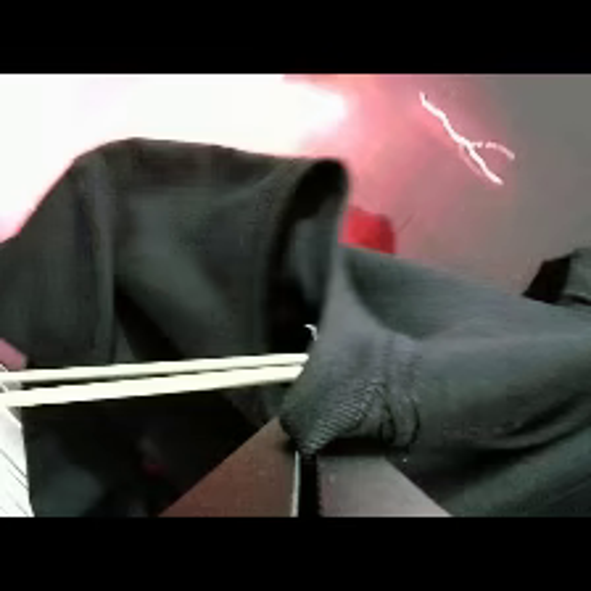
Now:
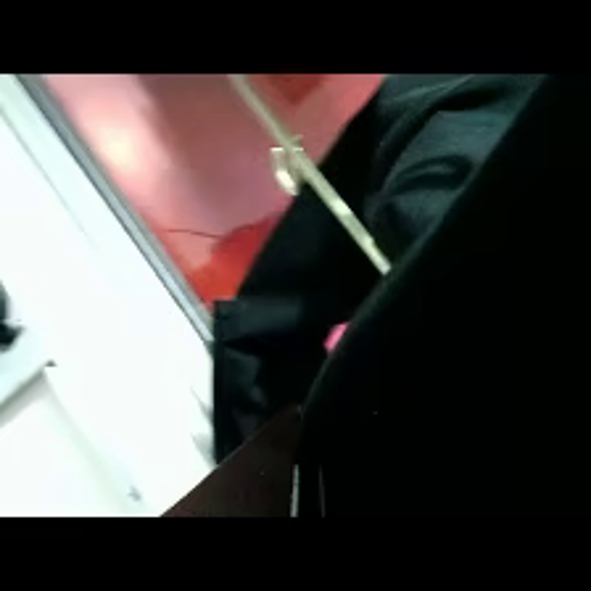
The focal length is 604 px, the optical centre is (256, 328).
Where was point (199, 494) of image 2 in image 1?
on the gripper
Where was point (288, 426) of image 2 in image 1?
on the gripper
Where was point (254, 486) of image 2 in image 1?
on the gripper
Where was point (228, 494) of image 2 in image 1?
on the gripper
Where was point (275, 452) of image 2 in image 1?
on the gripper
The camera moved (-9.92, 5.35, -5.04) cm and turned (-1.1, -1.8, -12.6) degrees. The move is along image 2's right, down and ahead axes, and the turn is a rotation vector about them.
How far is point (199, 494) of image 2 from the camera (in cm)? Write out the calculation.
Match in image 1: it moves with the camera, so can't triangulate
Estimated depth ≈ 11.0 cm
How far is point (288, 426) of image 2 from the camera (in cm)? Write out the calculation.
Match in image 1: it moves with the camera, so can't triangulate
Estimated depth ≈ 14.4 cm
